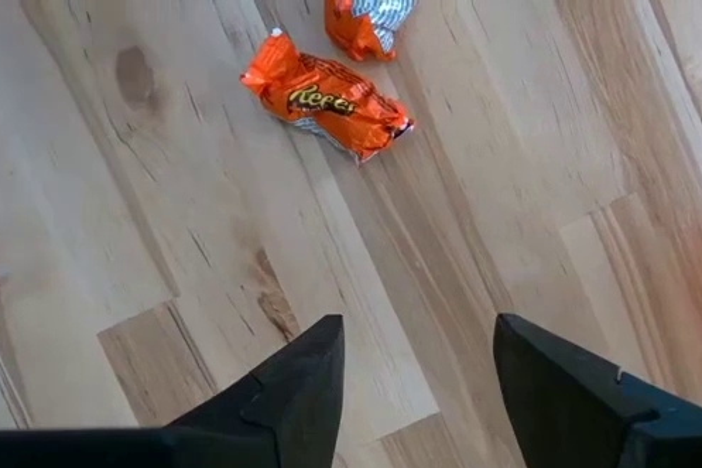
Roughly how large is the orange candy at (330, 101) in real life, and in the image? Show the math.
True size ~ 7.0 cm
Edges: (254, 60), (395, 137)
Size in the image = sqrt((395 - 254)**2 + (137 - 60)**2) = 161 px
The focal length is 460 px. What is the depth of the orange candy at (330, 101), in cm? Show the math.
Depth = focal length * true size / size in the image = 460 * 7.0 / 161 = 20.0 cm
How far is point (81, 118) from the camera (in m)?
0.212
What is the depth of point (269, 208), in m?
0.216
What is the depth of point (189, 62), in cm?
21.4
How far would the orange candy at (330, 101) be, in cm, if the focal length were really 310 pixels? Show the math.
Depth = focal length * true size / size in the image = 310 * 7.0 / 161 = 13.5 cm
